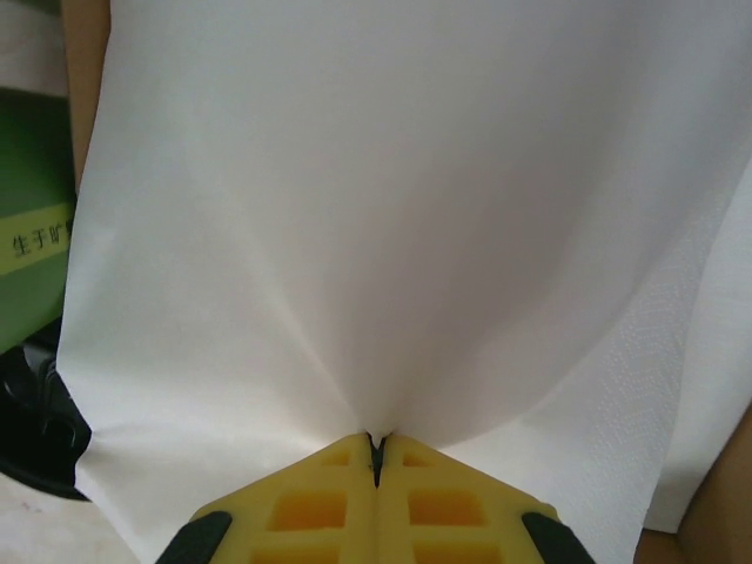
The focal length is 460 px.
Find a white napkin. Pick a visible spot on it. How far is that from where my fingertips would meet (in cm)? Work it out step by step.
Where the fingertips would meet: at (379, 461), depth ≈ 9.3 cm
White napkin: at (427, 220), depth ≈ 13.3 cm
Forward = object depth − fingertip depth = 13.3 − 9.3 = 4.0 cm
Right of the fingertips ≈ 1.4 cm
Down from the fingertips ≈ -5.4 cm
Straight-line distance = √(forward² + right² + down²) = √(4.0² + 1.4² + (-5.4)²) = 6.9 cm
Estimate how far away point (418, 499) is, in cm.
7.1
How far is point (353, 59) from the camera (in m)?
0.122
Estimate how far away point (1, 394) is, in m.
0.201
